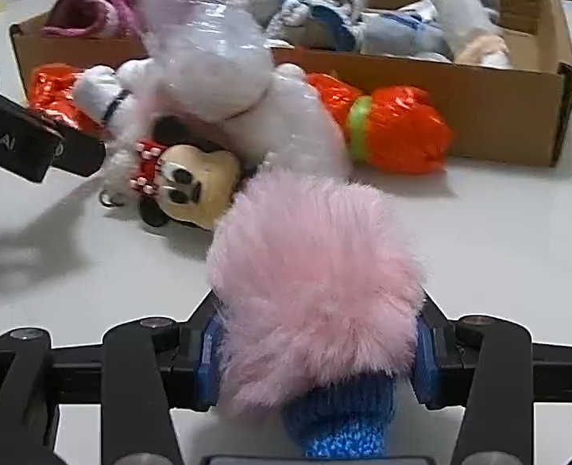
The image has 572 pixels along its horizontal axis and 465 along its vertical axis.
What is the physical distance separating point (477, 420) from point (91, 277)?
16.9 centimetres

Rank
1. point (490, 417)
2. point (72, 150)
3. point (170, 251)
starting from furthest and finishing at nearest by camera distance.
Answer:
point (72, 150) > point (170, 251) > point (490, 417)

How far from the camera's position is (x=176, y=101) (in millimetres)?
208

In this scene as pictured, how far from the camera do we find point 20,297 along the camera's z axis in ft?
0.660

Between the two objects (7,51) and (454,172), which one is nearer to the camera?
(454,172)

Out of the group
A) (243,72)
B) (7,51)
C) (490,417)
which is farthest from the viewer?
(7,51)

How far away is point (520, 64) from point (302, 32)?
0.150 metres

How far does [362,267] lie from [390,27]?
24.5 centimetres

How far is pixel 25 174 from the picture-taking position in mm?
208

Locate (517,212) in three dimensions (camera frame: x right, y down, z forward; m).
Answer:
(0.094, -0.007, 0.231)

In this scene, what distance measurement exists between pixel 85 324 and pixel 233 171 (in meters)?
0.073

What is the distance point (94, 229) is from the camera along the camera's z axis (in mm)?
235

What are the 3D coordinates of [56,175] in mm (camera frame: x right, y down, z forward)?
(-113, -26, 277)

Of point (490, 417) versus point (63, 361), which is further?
point (63, 361)

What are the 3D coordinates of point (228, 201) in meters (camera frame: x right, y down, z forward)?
(-0.020, -0.011, 0.206)

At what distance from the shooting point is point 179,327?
0.350 ft

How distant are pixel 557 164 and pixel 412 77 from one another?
8.2 centimetres

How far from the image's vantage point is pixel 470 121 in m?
0.255

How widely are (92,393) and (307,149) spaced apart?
133mm

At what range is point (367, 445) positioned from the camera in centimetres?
10.8

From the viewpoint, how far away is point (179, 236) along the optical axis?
22.8 cm

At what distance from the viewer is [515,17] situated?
1.376ft

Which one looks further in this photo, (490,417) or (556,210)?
(556,210)
